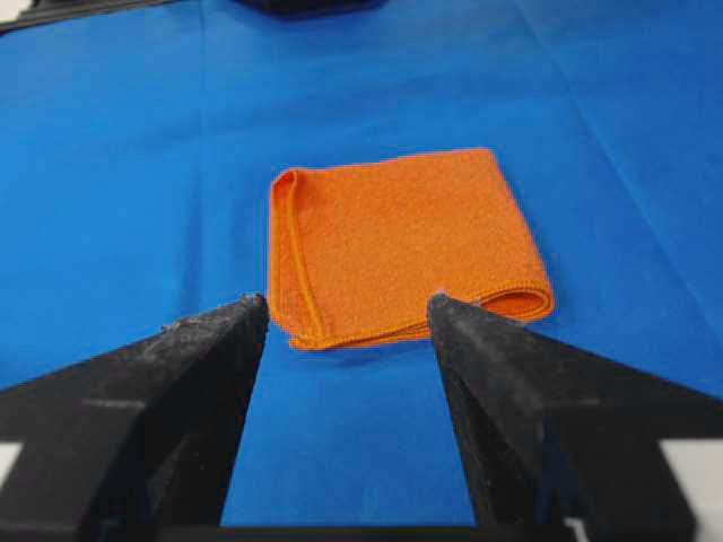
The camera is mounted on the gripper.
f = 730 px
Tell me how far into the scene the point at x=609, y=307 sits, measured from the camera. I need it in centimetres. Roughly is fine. About 42 centimetres.
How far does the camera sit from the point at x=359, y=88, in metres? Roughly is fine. About 0.62 metres.
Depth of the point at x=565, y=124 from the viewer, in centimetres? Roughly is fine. About 55 centimetres.
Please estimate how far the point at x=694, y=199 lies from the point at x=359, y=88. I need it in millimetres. About 283 millimetres.
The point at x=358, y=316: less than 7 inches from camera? No.
